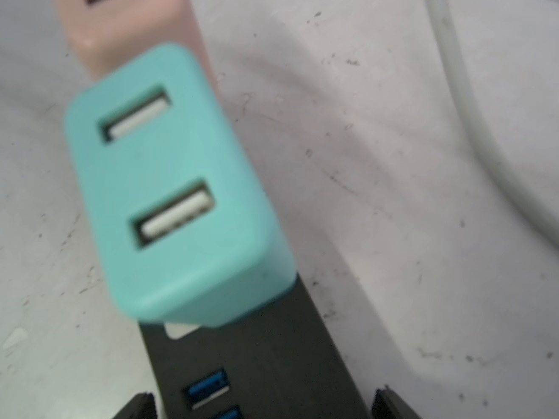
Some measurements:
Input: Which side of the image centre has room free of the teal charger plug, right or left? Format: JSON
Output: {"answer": "right"}
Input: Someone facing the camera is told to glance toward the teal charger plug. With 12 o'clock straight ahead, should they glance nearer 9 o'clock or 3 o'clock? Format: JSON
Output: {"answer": "3 o'clock"}
